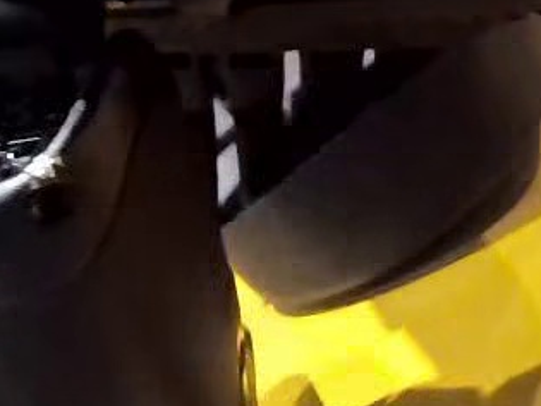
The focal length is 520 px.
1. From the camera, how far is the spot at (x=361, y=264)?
122 millimeters
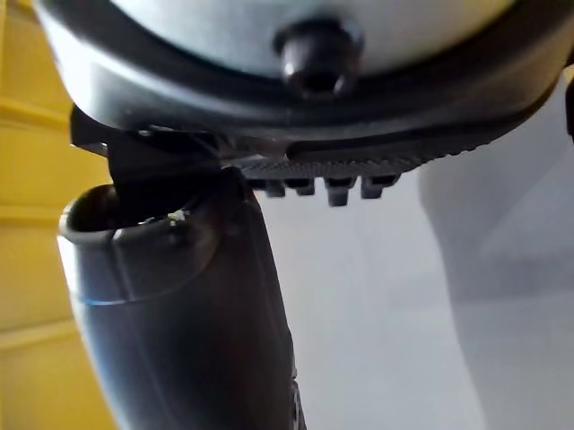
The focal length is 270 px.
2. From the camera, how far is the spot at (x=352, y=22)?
49 millimeters
